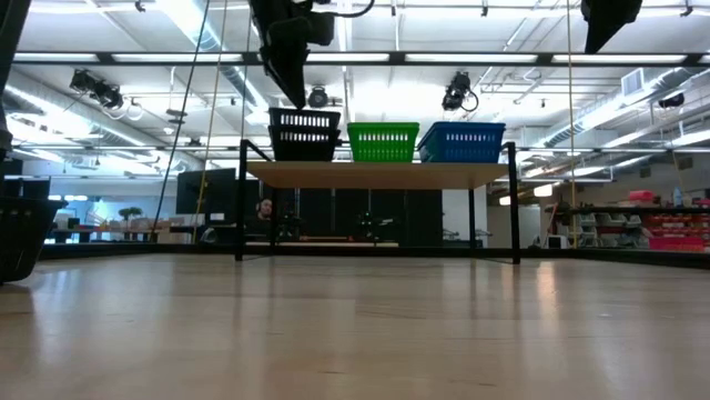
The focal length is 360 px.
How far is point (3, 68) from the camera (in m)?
0.410
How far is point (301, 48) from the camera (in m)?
0.504
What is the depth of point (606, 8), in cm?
35.1
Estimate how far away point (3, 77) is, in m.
0.413
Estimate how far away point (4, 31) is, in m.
0.398
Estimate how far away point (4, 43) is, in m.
0.403
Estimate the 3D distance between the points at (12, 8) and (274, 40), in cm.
28.5
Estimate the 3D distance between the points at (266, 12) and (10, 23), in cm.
28.8
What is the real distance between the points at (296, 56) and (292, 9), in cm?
7.1
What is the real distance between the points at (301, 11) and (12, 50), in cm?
34.8
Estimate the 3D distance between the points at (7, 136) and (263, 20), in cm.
33.9
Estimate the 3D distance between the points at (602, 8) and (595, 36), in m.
0.059
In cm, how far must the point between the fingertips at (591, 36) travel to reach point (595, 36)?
3.0
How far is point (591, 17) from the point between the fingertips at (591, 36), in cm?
3.0
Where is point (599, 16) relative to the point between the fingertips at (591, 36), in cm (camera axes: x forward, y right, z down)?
-2.8, -1.1, -0.7
